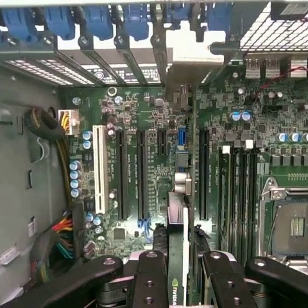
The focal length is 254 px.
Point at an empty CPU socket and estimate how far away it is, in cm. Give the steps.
Position in the image: (299, 221)
Endpoints: (299, 255), (301, 199)
Span in pixels = √((301 − 299)² + (255 − 199)²) = 56 px
Real span ≈ 5.9 cm
Distance from the camera = focal length × real span / span in pixels = 254 × 5.9 / 56 = 26.8 cm
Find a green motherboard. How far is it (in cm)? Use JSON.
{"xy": [155, 128], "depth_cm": 25.1}
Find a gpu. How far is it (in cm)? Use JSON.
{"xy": [177, 221], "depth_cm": 13.3}
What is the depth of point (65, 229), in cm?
23.1
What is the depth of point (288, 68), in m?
0.220
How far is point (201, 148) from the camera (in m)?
0.247
